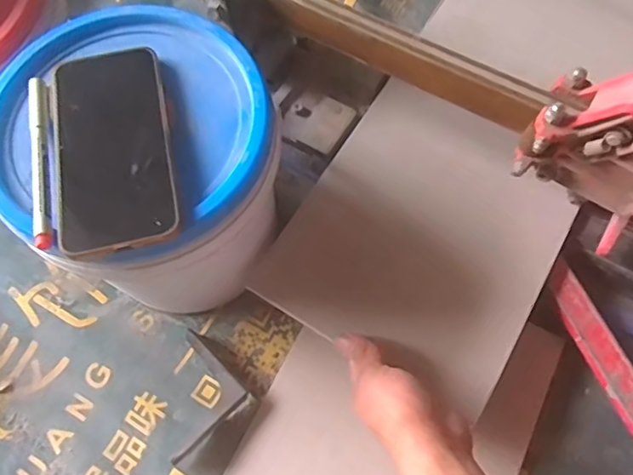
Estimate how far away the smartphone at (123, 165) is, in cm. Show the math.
Edges: (97, 54), (122, 249)
Actual span across the line of sight ≈ 13.4 cm
Span in pixels = sqrt((122 - 97)^2 + (249 - 54)^2) = 197 px
Focal length ≈ 540 px
Depth = focal length * actual span / span in pixels = 540 * 13.4 / 197 = 36.7 cm
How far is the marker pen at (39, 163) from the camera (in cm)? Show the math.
Edges: (37, 77), (44, 251)
Actual span across the line of sight ≈ 11.8 cm
Span in pixels = sqrt((44 - 37)^2 + (251 - 77)^2) = 174 px
Depth = focal length * actual span / span in pixels = 540 * 11.8 / 174 = 36.6 cm
